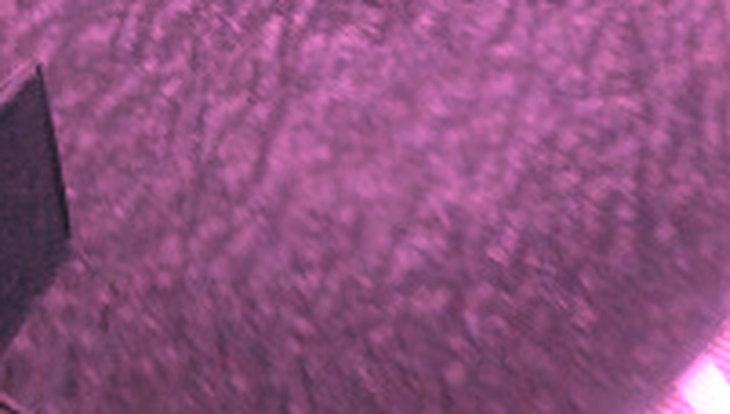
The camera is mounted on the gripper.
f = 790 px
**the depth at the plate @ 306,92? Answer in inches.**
6.9

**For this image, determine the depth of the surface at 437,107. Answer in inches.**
6.9

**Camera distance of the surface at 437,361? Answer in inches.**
5.8

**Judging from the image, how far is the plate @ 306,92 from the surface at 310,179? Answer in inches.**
0.9

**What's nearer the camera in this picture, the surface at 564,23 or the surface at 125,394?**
surface at 125,394

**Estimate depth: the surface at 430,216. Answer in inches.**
6.4

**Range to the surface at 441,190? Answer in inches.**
6.5

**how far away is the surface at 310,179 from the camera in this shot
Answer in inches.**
6.5

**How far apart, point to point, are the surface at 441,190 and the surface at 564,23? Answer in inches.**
2.2

